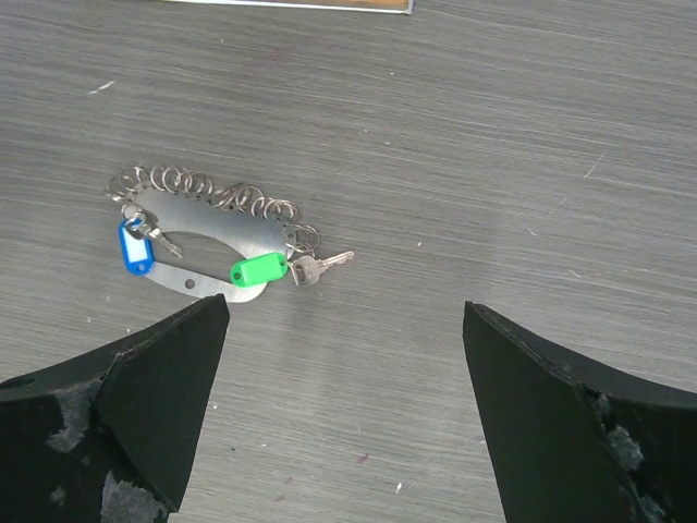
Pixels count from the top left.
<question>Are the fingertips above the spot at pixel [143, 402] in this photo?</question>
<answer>Yes.</answer>
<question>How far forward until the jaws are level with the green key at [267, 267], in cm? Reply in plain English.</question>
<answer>The forward distance from the fingertips along the approach axis to the green key at [267, 267] is 13.2cm.</answer>
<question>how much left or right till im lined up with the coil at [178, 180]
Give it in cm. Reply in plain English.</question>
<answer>The off-center distance of the coil at [178, 180] from the gripper centerline is 14.4cm left.</answer>
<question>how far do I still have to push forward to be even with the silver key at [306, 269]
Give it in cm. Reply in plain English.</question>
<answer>To be level with the silver key at [306, 269], the gripper must still advance 13.5cm.</answer>
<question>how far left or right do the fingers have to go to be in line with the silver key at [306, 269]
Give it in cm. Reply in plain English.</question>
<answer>To line the gripper up with the silver key at [306, 269], it needs to move 3.3cm left.</answer>
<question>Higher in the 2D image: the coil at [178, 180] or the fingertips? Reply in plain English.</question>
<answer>In the 2D image, the coil at [178, 180] appears higher than the fingertips.</answer>
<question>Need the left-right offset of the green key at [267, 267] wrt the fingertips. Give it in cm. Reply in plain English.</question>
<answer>The horizontal offset in the image from the tool tip to the green key at [267, 267] is 6.4cm left.</answer>
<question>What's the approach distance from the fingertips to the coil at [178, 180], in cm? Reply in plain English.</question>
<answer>Measured along the approach axis, the fingertips are short of the coil at [178, 180] by 20.0cm.</answer>
